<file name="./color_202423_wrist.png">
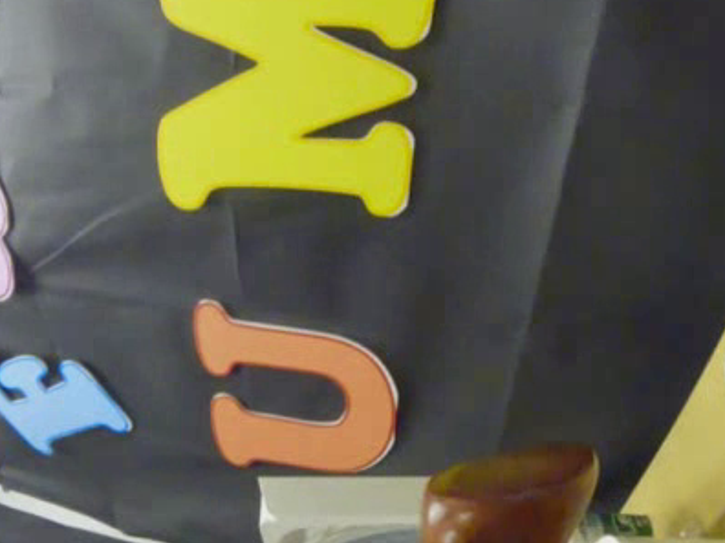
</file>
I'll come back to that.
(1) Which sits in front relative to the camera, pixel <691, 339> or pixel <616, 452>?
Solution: pixel <691, 339>
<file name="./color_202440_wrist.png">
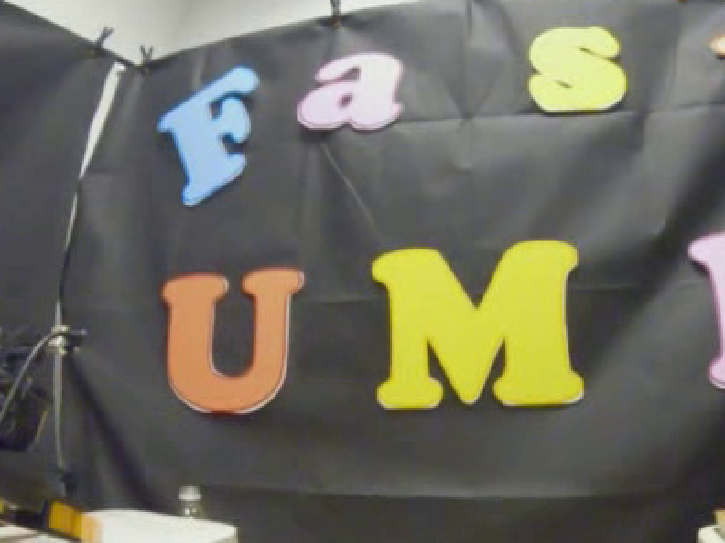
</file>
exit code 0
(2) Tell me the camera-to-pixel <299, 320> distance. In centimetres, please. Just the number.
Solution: 107.2
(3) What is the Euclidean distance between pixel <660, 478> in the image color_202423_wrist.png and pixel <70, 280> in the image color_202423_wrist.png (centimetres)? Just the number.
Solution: 86.0
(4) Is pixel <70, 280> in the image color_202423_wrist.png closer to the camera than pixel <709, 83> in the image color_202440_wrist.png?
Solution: Yes.
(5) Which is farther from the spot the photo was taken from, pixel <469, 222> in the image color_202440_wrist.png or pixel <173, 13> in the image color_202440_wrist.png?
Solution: pixel <173, 13> in the image color_202440_wrist.png
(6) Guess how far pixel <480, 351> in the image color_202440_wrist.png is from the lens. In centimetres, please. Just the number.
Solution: 96.3
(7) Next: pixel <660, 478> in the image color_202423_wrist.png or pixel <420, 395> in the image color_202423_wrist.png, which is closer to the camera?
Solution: pixel <660, 478> in the image color_202423_wrist.png
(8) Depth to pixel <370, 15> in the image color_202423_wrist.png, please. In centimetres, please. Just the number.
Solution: 54.3
